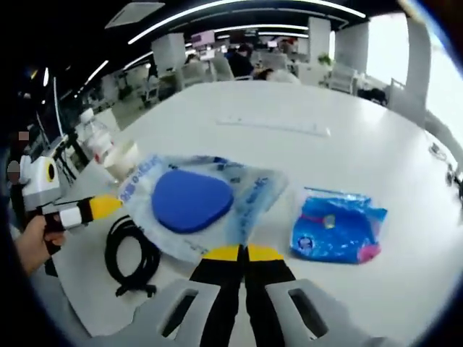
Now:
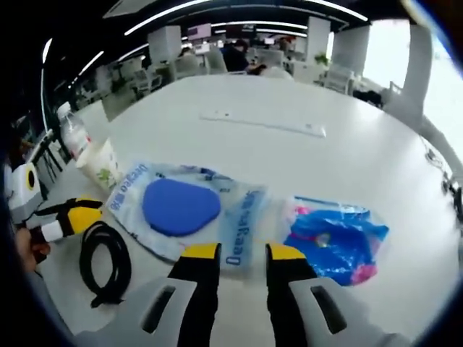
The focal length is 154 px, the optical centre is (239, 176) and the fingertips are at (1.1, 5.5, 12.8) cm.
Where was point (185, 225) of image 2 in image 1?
[193, 220]
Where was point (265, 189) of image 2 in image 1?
[275, 179]
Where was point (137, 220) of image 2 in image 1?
[145, 213]
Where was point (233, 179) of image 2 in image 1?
[244, 166]
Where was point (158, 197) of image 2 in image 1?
[168, 190]
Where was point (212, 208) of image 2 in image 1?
[222, 200]
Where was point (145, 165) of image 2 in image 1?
[158, 156]
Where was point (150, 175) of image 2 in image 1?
[163, 166]
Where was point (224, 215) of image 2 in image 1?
[234, 208]
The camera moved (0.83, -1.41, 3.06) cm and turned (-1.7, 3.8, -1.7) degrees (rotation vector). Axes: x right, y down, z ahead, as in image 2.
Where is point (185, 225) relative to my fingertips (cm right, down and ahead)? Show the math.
Same point in image 1: (193, 220)
Lens distortion: too large to triangulate
Estimated depth ≈ 15.1 cm
Right of the camera ≈ -5.8 cm
Down from the camera ≈ 5.3 cm
From the fingertips = (right, down, depth) - fingertips = (-5.8, 5.3, 15.1) - (1.1, 5.5, 12.8) = (-6.9, -0.2, 2.3) cm
Between the fingers? no
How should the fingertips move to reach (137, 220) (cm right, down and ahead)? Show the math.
Same point in image 1: (145, 213)
Lens distortion: too large to triangulate
Estimated depth ≈ 15.6 cm
Right of the camera ≈ -12.9 cm
Down from the camera ≈ 5.5 cm
From the fingertips = (right, down, depth) - fingertips = (-12.9, 5.5, 15.6) - (1.1, 5.5, 12.8) = (-14.0, 0.0, 2.8) cm
Between the fingers? no
